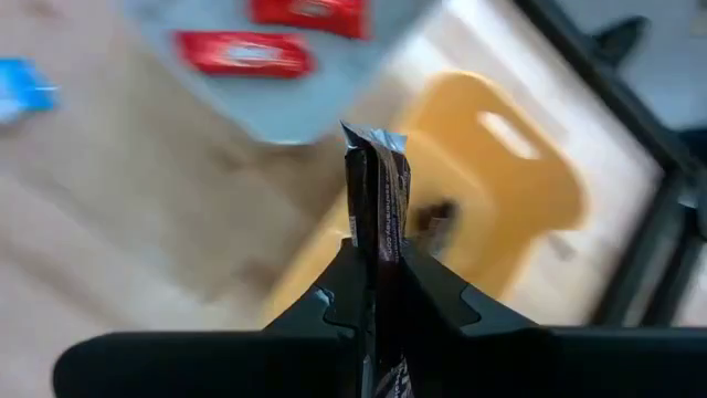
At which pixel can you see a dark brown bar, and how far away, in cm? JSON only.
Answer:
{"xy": [376, 181], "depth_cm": 9.7}

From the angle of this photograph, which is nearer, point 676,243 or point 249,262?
point 249,262

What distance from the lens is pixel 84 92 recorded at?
226 mm

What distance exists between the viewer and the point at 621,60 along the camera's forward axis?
328 mm

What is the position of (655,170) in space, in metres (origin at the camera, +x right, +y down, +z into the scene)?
(0.317, -0.027, 0.370)

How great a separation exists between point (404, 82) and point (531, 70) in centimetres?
13.3

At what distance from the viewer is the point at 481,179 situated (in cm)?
29.4

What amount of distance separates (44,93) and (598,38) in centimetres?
45.4

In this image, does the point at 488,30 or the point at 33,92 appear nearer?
the point at 33,92

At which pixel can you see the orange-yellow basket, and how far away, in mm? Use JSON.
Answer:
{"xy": [485, 189], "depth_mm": 297}

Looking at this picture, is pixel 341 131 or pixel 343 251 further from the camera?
pixel 341 131

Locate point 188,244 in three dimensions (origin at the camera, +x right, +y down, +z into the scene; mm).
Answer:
(-108, 32, 238)

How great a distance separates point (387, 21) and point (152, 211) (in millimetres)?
223

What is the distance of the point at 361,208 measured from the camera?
9.8cm

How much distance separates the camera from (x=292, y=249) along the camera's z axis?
25.7 cm

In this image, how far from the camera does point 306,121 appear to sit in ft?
0.861

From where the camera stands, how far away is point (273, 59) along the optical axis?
243mm

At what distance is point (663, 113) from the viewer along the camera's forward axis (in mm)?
359

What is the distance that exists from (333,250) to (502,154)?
5.56 inches
